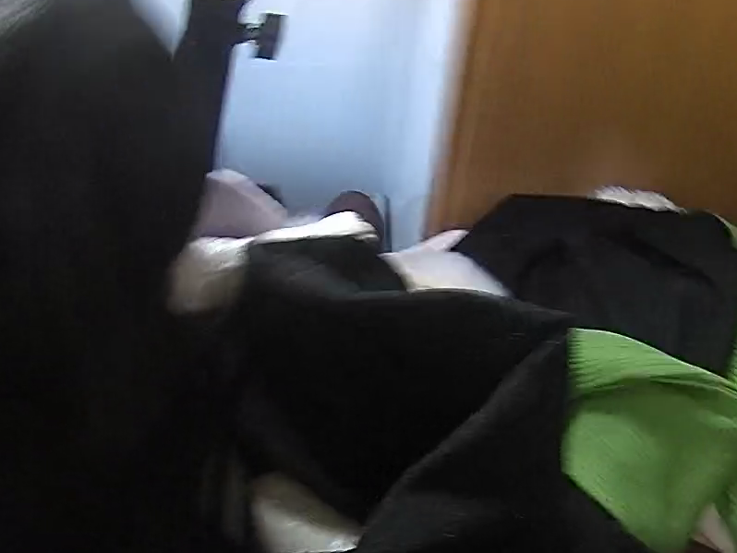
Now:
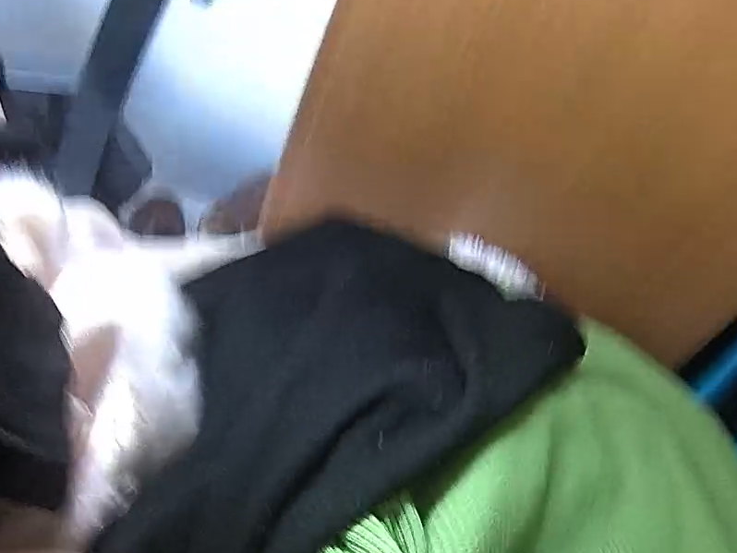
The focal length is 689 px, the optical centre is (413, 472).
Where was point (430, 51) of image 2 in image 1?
[547, 56]
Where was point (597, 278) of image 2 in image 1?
[712, 198]
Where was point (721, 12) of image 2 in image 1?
out of view
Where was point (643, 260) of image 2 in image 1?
out of view
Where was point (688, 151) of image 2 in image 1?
out of view
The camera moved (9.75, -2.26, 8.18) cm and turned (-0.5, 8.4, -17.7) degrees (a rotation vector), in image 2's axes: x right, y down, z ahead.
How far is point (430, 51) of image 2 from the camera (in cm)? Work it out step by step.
Match in image 1: (547, 56)
Lens distortion: too large to triangulate
Depth ≈ 30.0 cm
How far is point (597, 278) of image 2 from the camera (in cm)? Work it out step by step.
Match in image 1: (712, 198)
Lens distortion: too large to triangulate
Depth ≈ 40.9 cm
